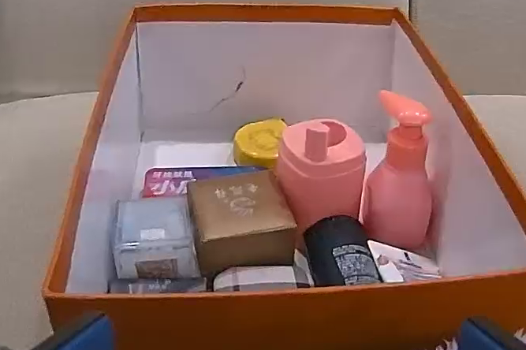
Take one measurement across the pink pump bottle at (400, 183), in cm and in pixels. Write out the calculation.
Real size: about 8.0 cm
Edge pixels: (391, 244), (414, 101)
Size in the image = sqrt((414 - 391)^2 + (244 - 101)^2) = 145 px
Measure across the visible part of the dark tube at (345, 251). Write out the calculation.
Real size: about 3.3 cm
Edge pixels: (307, 261), (368, 246)
Size in the image = sqrt((368 - 307)^2 + (261 - 246)^2) = 63 px
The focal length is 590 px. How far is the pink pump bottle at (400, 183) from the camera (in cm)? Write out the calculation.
Distance = focal length * real size / size in the image = 590 * 8.0 / 145 = 32.6 cm
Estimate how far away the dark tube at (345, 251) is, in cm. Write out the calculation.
Distance = focal length * real size / size in the image = 590 * 3.3 / 63 = 30.9 cm
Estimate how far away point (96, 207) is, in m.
0.254
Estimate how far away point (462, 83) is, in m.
0.591
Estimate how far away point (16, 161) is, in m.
0.416
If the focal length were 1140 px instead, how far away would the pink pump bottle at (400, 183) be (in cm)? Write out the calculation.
Distance = focal length * real size / size in the image = 1140 * 8.0 / 145 = 62.9 cm
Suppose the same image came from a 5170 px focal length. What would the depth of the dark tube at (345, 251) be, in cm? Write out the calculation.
Distance = focal length * real size / size in the image = 5170 * 3.3 / 63 = 270.8 cm
